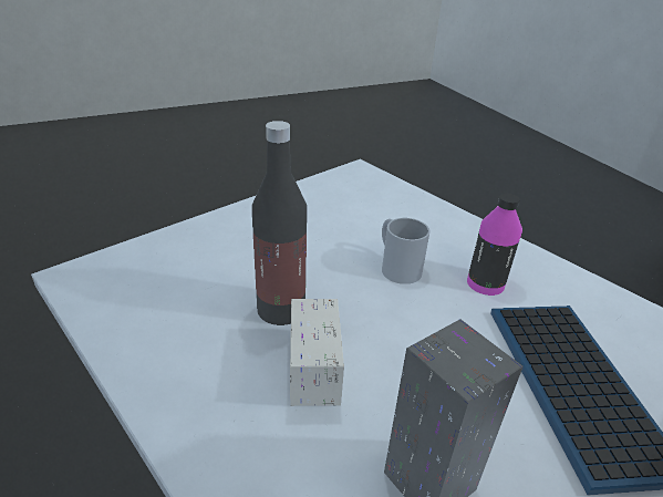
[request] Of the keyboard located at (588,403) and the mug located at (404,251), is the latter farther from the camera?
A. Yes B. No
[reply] A
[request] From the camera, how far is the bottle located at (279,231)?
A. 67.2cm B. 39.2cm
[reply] A
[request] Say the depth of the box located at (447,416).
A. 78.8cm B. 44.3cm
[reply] B
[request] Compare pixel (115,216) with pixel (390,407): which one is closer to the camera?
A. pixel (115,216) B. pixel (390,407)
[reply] B
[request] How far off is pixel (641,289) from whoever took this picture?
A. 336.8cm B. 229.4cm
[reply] B
